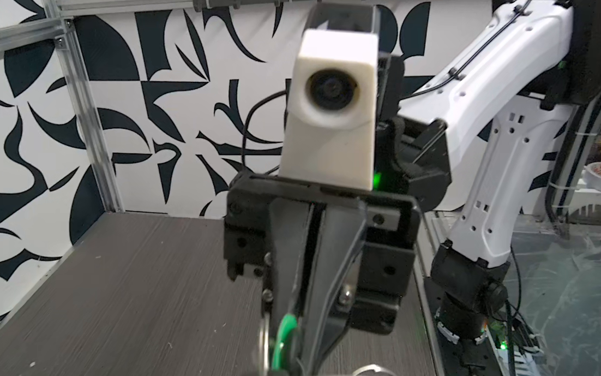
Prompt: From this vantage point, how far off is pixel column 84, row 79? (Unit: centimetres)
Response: 78.3 cm

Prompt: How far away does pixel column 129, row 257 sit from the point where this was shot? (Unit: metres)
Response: 0.734 m

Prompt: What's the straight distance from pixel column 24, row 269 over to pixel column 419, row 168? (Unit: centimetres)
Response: 75.1 cm

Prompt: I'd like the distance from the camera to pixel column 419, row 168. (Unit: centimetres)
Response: 29.2 cm

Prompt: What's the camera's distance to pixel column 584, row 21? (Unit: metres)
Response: 0.360 m

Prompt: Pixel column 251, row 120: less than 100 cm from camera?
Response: yes

